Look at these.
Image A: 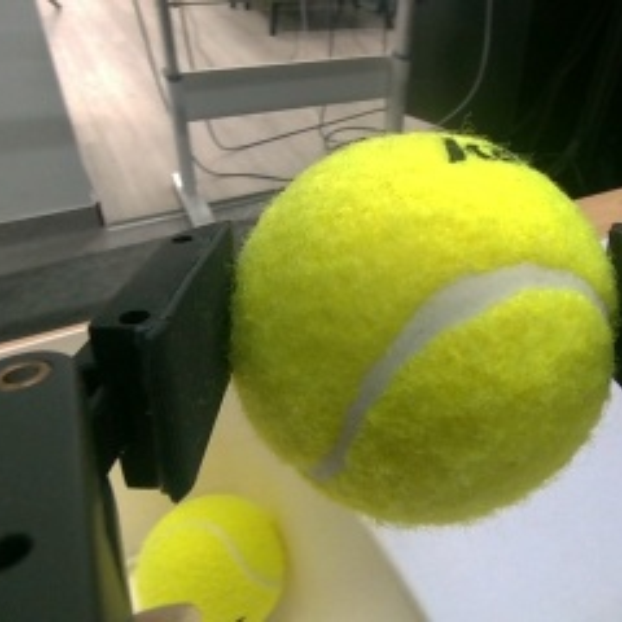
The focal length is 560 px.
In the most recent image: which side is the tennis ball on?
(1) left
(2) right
(2)
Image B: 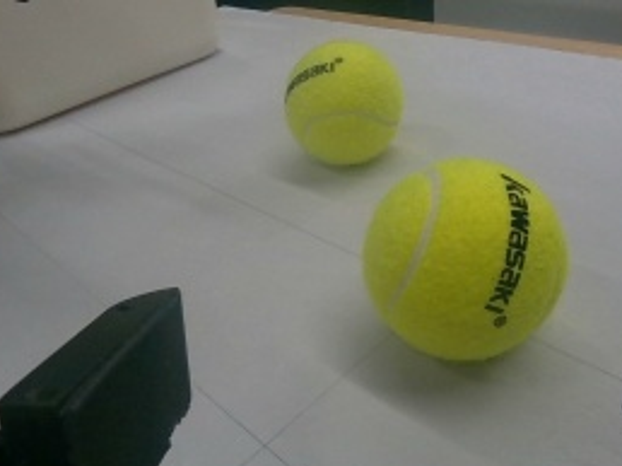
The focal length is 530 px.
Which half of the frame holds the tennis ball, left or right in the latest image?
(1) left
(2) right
(2)
